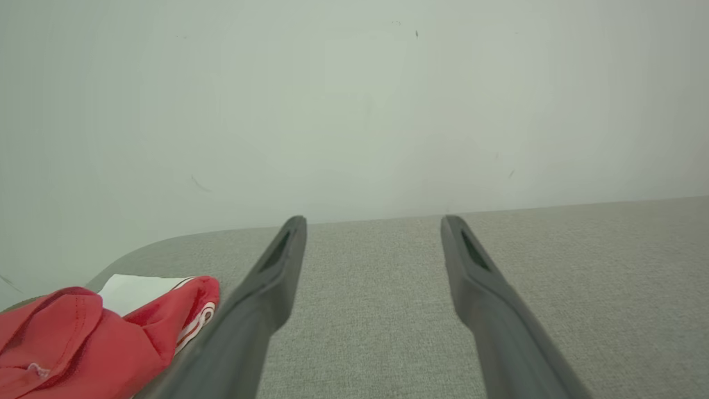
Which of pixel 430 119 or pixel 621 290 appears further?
pixel 430 119

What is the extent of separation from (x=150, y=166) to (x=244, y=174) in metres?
0.158

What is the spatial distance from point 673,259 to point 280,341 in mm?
379

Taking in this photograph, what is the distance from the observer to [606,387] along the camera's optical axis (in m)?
0.205

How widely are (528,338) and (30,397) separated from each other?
10.35 inches

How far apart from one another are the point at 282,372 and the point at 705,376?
28.0 centimetres

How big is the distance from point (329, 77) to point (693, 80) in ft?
2.054

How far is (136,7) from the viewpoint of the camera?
1.604 ft

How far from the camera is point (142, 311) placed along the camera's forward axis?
28.3 cm

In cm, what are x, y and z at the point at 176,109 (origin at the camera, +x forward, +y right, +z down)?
(54.7, -28.7, -14.5)

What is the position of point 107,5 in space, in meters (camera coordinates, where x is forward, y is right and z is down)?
(0.487, -0.362, -0.285)

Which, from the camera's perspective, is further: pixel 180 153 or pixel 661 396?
pixel 180 153

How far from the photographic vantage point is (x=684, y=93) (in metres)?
0.546

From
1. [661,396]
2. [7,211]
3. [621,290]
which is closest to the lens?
[661,396]

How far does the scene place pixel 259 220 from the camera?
0.620 metres

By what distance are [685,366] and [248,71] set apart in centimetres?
58.9

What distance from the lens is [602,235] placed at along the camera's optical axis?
367 mm

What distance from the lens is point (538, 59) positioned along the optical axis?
20.67 inches

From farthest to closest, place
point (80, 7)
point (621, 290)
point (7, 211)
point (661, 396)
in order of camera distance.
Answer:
point (7, 211) > point (80, 7) > point (621, 290) > point (661, 396)

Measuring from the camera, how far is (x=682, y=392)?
19.6cm

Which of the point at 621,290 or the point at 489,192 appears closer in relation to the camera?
the point at 621,290

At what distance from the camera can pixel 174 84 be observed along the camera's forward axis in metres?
0.533

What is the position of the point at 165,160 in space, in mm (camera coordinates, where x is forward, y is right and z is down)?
(578, -319, -66)
